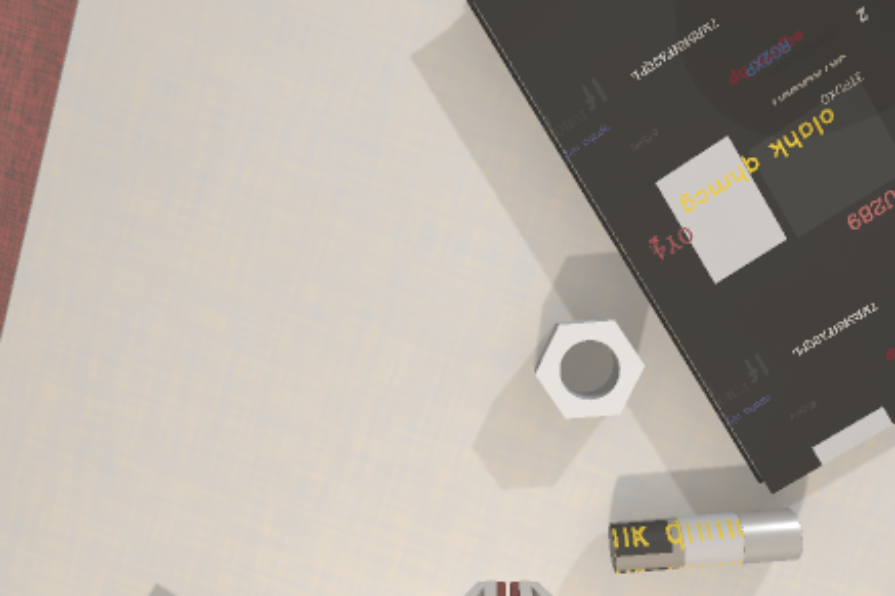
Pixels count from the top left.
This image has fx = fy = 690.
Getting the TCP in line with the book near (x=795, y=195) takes 9.4 centimetres right and 9.3 centimetres up.
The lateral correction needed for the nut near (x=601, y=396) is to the right.
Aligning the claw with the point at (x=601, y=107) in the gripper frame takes 3.0 centimetres right and 12.1 centimetres up.
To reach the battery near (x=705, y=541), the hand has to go right.
